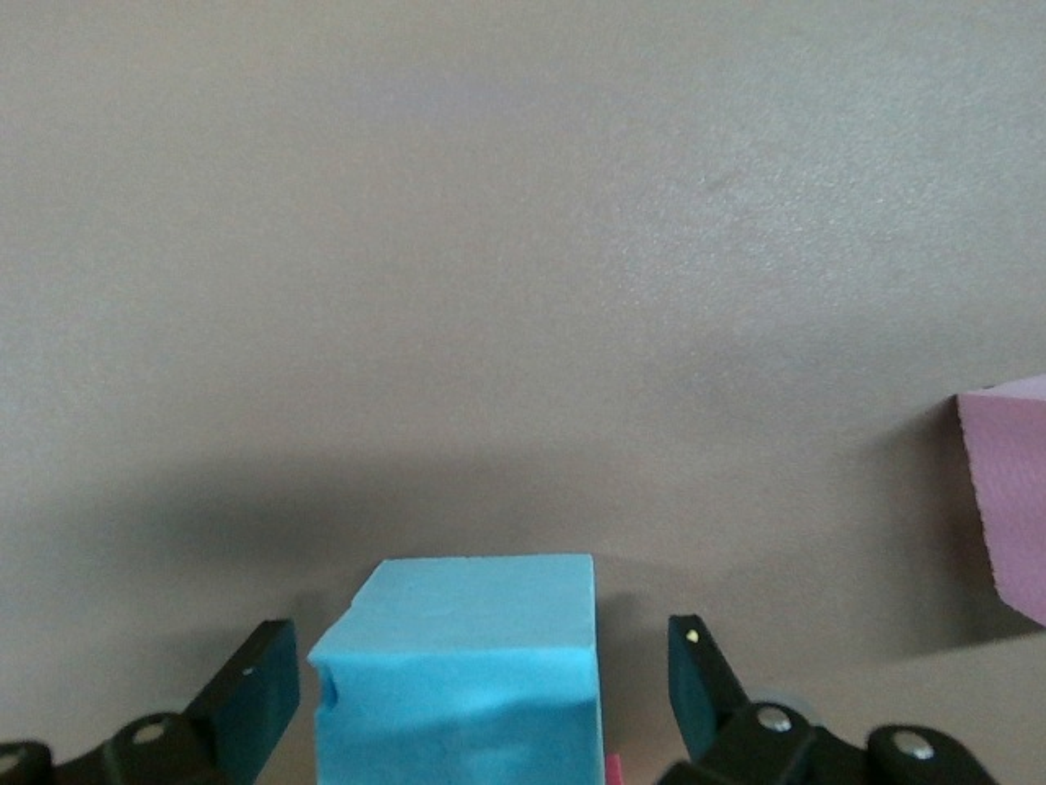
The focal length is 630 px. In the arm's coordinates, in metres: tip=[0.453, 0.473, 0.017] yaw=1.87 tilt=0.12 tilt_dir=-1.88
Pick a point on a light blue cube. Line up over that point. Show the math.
Light blue cube: pixel (460, 669)
Where the gripper would land: (485, 625)
Offset right in the image ≈ 0.001 m
Offset up in the image ≈ 0.008 m, ignoring height (the point only appears below the landing spot because of the viewpoint)
Image right, in the arm's axes = (cos(yaw), sin(yaw)) = (cos(1.87), sin(1.87)) = (-0.295, 0.956)
Image up, in the arm's axes = (-sin(yaw), cos(yaw)) = (-0.956, -0.295)
Move = offset right × image right + offset up × image up = 0.001 × (-0.295, 0.956) + 0.008 × (-0.956, -0.295) = (-0.008, -0.001) m
Target = tip + move = (0.453, 0.473) + (-0.008, -0.001) = (0.445, 0.472) m
Distance to move = √((-0.008)² + (-0.001)²) = 0.008 m
Lined up before the move (within 0.02 m)? 0.008 < 0.02, so yes
